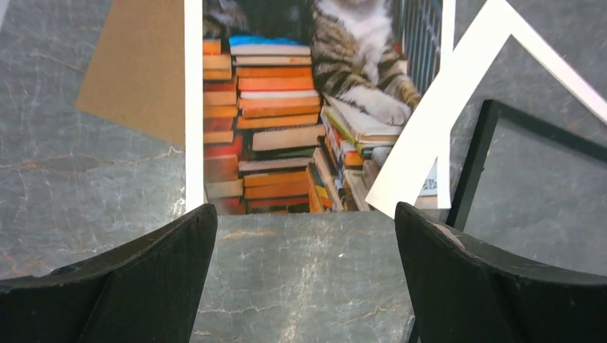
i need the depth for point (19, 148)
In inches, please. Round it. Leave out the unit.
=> 11
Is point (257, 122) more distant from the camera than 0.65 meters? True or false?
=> False
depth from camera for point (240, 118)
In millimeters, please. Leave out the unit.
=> 315
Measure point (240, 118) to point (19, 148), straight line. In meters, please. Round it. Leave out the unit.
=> 0.20
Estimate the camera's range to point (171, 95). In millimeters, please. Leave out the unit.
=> 301
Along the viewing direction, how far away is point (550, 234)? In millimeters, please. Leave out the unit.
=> 406
